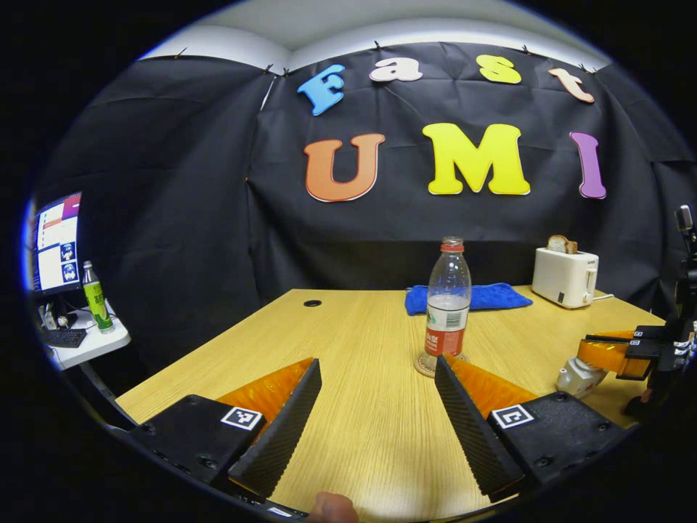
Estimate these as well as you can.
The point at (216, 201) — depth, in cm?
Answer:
68.8
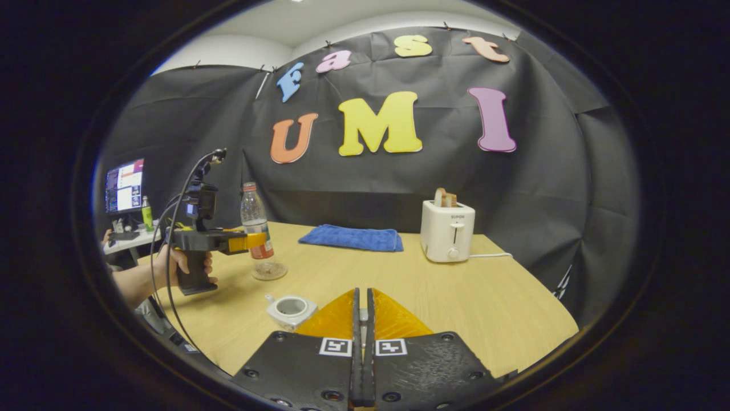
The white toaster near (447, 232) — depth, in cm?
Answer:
44.3
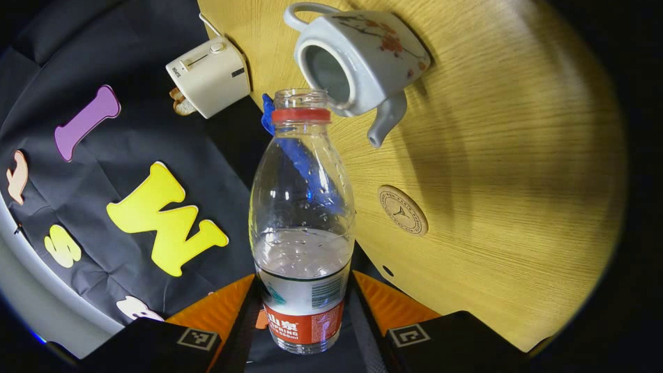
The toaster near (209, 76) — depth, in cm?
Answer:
31.2
